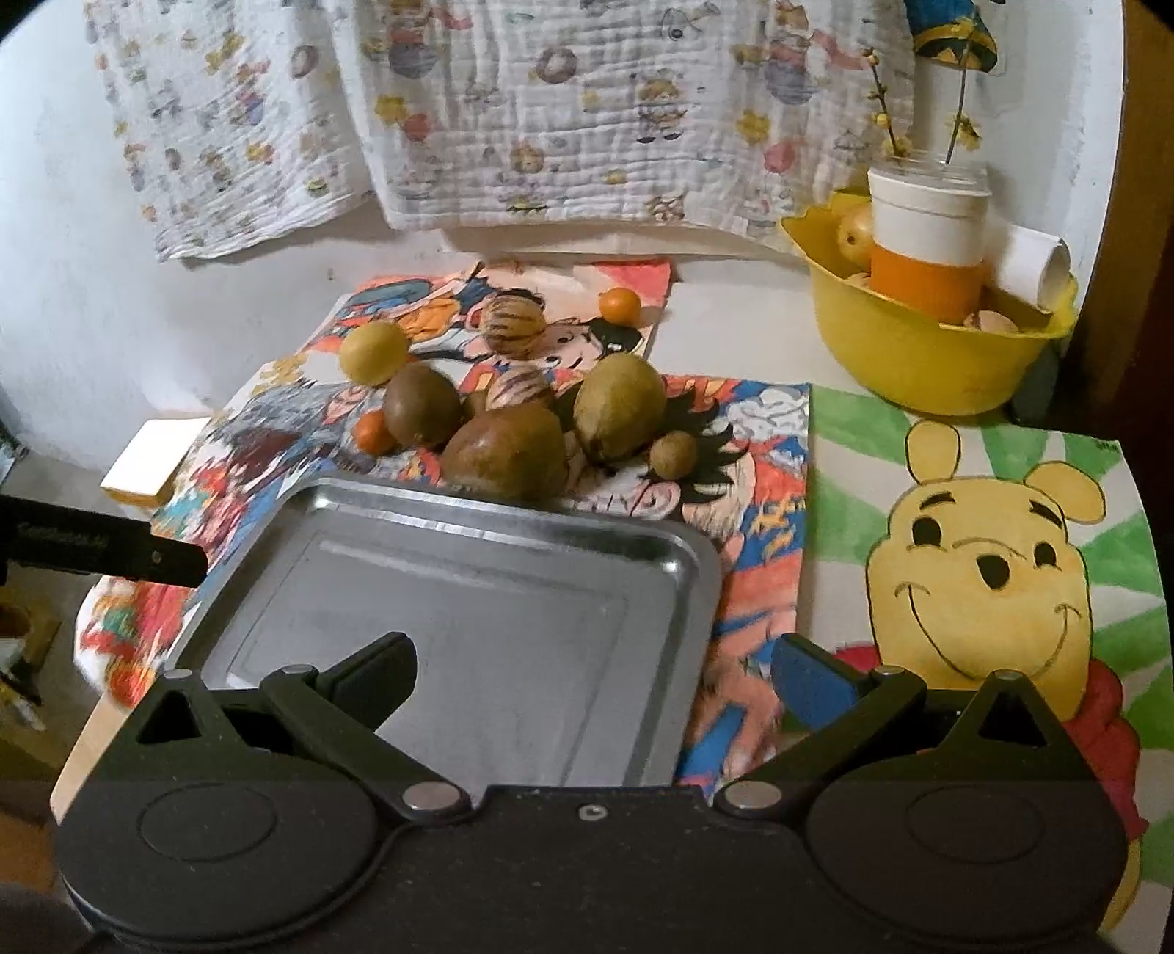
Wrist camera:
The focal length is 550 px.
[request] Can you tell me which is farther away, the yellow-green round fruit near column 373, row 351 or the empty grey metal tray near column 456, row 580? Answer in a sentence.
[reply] Between the yellow-green round fruit near column 373, row 351 and the empty grey metal tray near column 456, row 580, the more distant from the lens is the yellow-green round fruit.
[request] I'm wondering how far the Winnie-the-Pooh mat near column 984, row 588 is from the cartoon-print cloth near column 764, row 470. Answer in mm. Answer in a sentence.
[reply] As the crow flies, the cartoon-print cloth near column 764, row 470 to the Winnie-the-Pooh mat near column 984, row 588 is 147mm.
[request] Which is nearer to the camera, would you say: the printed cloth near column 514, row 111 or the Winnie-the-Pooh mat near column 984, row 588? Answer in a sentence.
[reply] Depth-wise, of the printed cloth near column 514, row 111 and the Winnie-the-Pooh mat near column 984, row 588, the nearer is the Winnie-the-Pooh mat.
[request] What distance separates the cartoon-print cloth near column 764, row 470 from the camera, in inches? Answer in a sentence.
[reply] The cartoon-print cloth near column 764, row 470 lies at roughly 12.3in from the camera.
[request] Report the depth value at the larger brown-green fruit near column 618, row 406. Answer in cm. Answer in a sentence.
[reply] In camera coordinates, the larger brown-green fruit near column 618, row 406 has a depth of 31.0cm.
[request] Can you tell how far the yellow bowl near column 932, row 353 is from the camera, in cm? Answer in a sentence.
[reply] From where the picture was taken, the yellow bowl near column 932, row 353 is about 26.1cm away.
